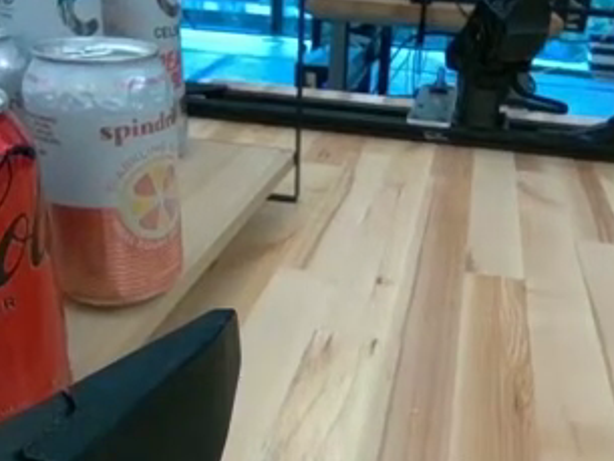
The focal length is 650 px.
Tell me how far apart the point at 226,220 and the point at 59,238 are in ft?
0.44

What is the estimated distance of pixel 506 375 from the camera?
1.194 ft

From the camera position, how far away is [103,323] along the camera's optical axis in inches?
12.93

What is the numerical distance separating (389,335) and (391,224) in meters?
0.16

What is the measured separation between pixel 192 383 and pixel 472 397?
28.7cm

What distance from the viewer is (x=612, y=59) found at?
375.0cm

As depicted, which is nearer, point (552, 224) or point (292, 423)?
point (292, 423)

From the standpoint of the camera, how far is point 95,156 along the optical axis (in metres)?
0.30

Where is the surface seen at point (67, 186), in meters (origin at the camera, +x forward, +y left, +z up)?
(0.304, 0.106, 0.020)

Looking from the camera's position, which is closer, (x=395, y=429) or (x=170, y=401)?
(x=170, y=401)

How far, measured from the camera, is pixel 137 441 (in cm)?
7.5

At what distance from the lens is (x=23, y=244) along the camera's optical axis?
22.8 cm

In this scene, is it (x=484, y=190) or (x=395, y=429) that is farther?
(x=484, y=190)

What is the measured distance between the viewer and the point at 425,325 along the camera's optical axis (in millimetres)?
409

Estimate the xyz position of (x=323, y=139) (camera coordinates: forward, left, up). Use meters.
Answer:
(0.742, -0.020, 0.103)

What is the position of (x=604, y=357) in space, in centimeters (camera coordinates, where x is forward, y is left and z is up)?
(37.8, -18.1, -7.7)

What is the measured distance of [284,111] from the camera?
0.78 metres

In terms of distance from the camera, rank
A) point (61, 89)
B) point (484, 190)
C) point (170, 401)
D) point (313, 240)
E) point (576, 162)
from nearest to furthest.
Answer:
1. point (170, 401)
2. point (61, 89)
3. point (313, 240)
4. point (484, 190)
5. point (576, 162)

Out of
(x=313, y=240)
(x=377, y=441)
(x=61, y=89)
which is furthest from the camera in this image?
(x=313, y=240)

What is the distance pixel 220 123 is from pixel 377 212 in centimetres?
28.7

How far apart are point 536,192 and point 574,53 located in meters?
3.81

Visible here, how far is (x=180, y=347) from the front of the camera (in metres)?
0.09

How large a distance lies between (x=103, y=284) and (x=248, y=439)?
103 mm
